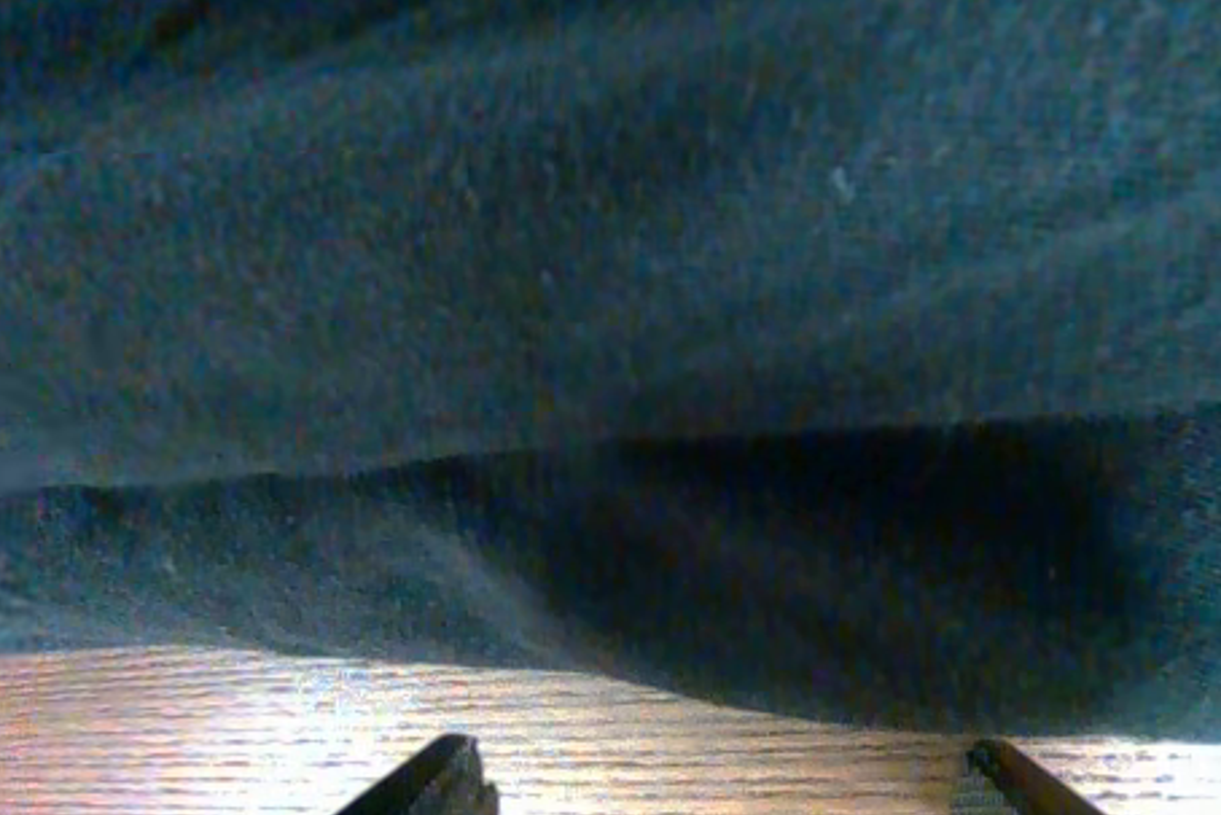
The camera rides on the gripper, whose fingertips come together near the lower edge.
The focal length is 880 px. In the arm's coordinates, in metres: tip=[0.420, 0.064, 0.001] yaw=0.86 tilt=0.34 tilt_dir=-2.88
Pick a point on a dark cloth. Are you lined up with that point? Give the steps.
Dark cloth: pixel (878, 353)
Where the gripper would land: (742, 731)
Gap right in the image ~ 0.017 m
Gap up in the image ~ 0.049 m
Image right, in the arm's axes = (cos(yaw), sin(yaw)) = (cos(0.86), sin(0.86)) = (0.652, 0.758)
Image up, in the arm's axes = (-sin(yaw), cos(yaw)) = (-0.758, 0.652)
Move = gap right * image right + gap up * image up = 0.017 * (0.652, 0.758) + 0.049 * (-0.758, 0.652) = (-0.026, 0.045) m
Goal = tip + move = (0.420, 0.064) + (-0.026, 0.045) = (0.394, 0.109) m
Distance to move = sqrt((-0.026)**2 + 0.045**2) = 0.052 m
Lined up (within 0.02 m)? 0.052 >= 0.02, so no
